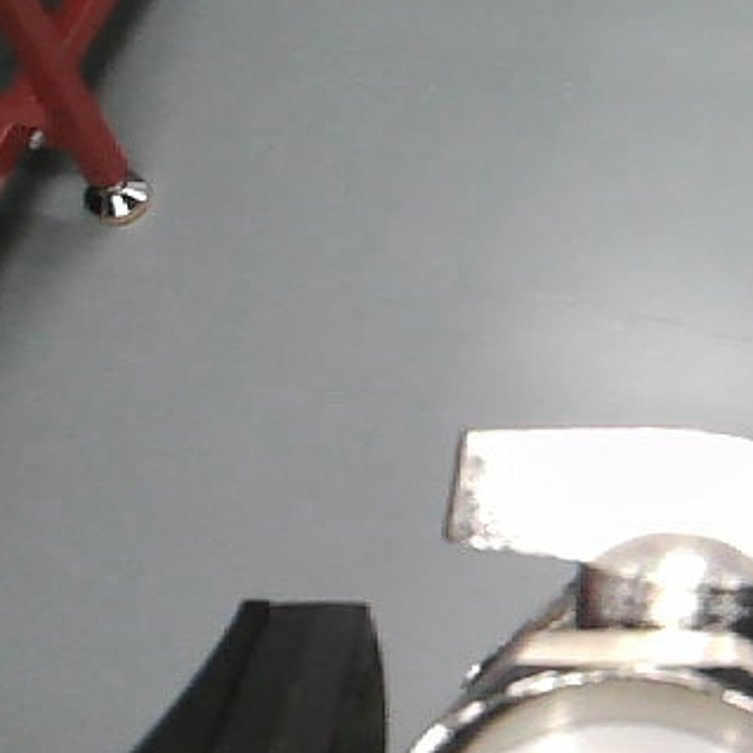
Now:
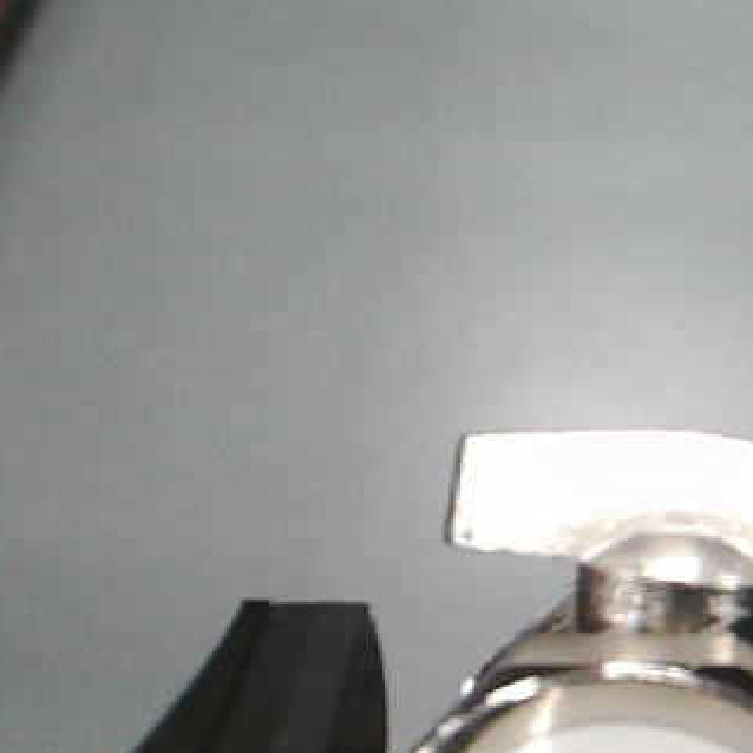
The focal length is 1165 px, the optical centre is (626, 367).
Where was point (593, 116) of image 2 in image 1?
[679, 33]
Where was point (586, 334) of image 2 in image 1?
[664, 235]
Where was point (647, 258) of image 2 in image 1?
[726, 168]
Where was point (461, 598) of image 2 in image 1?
hidden
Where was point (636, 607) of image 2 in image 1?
moved
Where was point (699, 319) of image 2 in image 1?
out of view
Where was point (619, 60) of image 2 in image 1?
out of view
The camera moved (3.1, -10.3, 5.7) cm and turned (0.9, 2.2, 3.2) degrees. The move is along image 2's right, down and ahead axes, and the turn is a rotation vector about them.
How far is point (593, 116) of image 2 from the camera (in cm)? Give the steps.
Match in image 1: (679, 33)
Lens distortion: small
Corrected for the turn = (679, 33) rotated by (-0.9, -2.2, -3.2) degrees = (616, 52)
Disparity in y = 52 - 116 = -64 px
Pixels from centre = 52 - 367 = -315 px
Depth = (focal length · move down - pixels from centre · move ahead) / disparity = (1165 · (-10.3) - (-315) · 5.7) / (-64) = (-11999.5 - (-1795.5)) / (-64) = -10204 / (-64) = 159.4 cm
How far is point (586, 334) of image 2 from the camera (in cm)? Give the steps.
Match in image 1: (664, 235)
Lens distortion: small
Corrected for the turn = (664, 235) rotated by (-0.9, -2.2, -3.2) degrees = (612, 253)
Disparity in y = 253 - 334 = -81 px
Pixels from centre = 253 - 367 = -114 px
Depth = (focal length · move down - pixels from centre · move ahead) / disparity = (1165 · (-10.3) - (-114) · 5.7) / (-81) = (-11999.5 - (-649.8)) / (-81) = -11349.7 / (-81) = 140.1 cm
